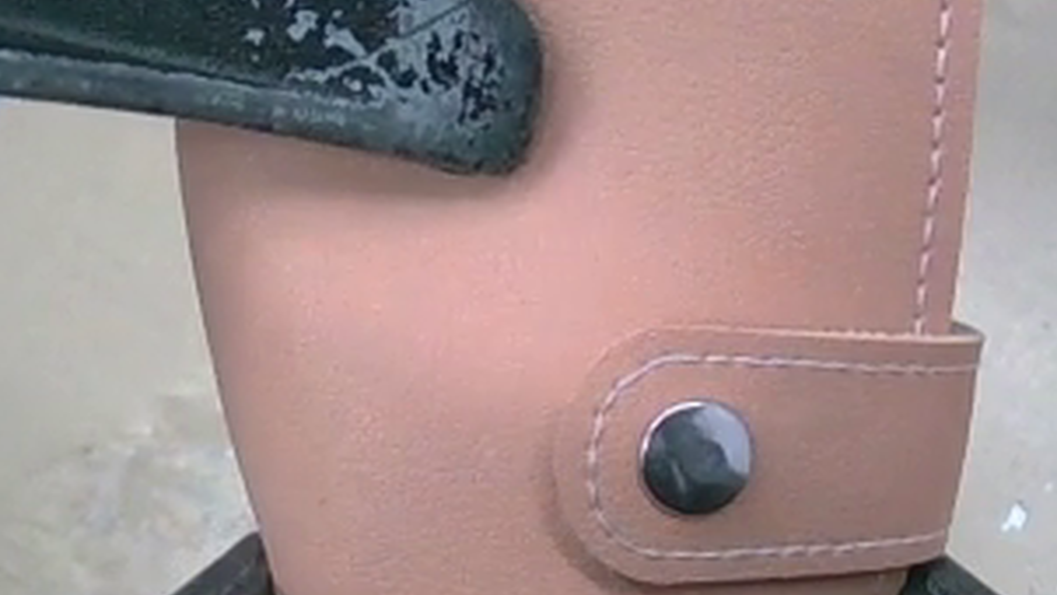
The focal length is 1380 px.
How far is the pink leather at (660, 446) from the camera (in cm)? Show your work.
True size ~ 6.5 cm
Edge pixels: (236, 446), (964, 446)
Size in the image = 964 - 236 = 728 px
Depth = focal length * true size / size in the image = 1380 * 6.5 / 728 = 12.3 cm
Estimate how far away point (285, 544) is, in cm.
12.4
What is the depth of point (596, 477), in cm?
11.4
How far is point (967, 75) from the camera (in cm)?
12.0
